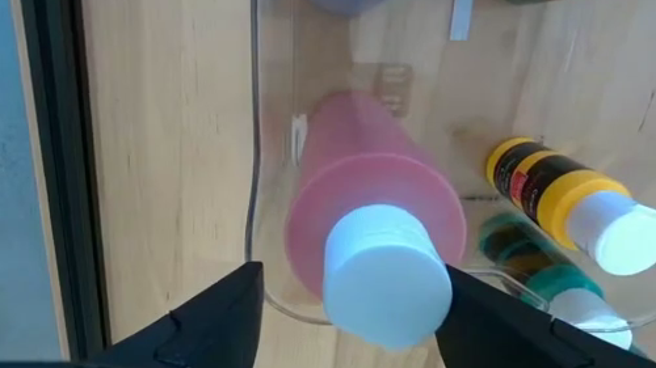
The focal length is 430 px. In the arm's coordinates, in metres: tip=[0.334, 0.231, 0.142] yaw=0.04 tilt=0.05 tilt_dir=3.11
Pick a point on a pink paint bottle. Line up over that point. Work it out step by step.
Pink paint bottle: pixel (370, 235)
Spot straight below the gripper: (344, 281)
Offset right in the image ≈ 0.004 m
Offset up in the image ≈ 0.019 m
Image right, in the arm's axes = (cos(yaw), sin(yaw)) = (cos(0.04), sin(0.04)) = (0.999, 0.040)
Image up, in the arm's axes = (-sin(yaw), cos(yaw)) = (-0.040, 0.999)
Move = offset right × image right + offset up × image up = 0.004 × (0.999, 0.040) + 0.019 × (-0.040, 0.999) = (0.003, 0.019) m
New position = tip + move = (0.334, 0.231) + (0.003, 0.019) = (0.337, 0.250) m
Distance to move = √(0.003² + 0.019²) = 0.019 m
Already lined up (within 0.02 m)? 0.019 < 0.02, so yes
